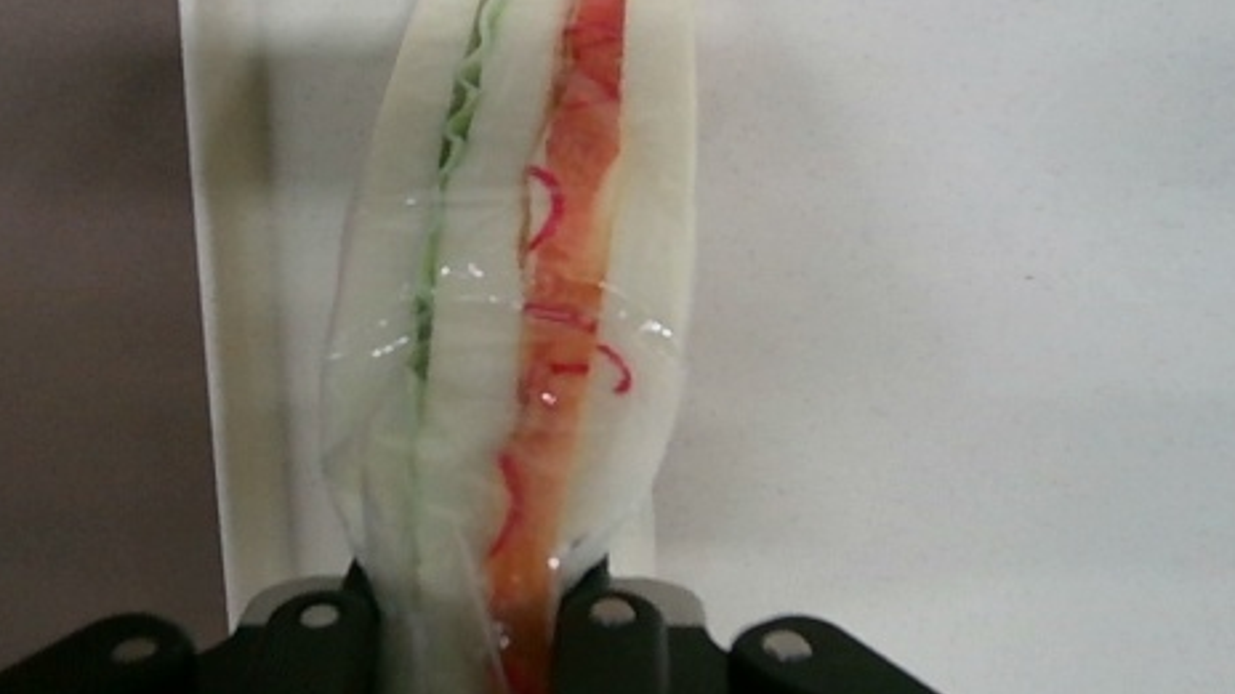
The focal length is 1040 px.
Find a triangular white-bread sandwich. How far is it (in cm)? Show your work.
Location: (515, 320)
Edge pixels: (328, 357), (683, 392)
Size in pixels = √((683 − 328)² + (392 − 357)²) = 357 px
Real size ≈ 4.9 cm
Distance from the camera = focal length × real size / size in pixels = 1040 × 4.9 / 357 = 14.3 cm
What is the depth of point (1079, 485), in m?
0.21
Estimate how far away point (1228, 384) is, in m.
0.21
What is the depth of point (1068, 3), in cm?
19.4
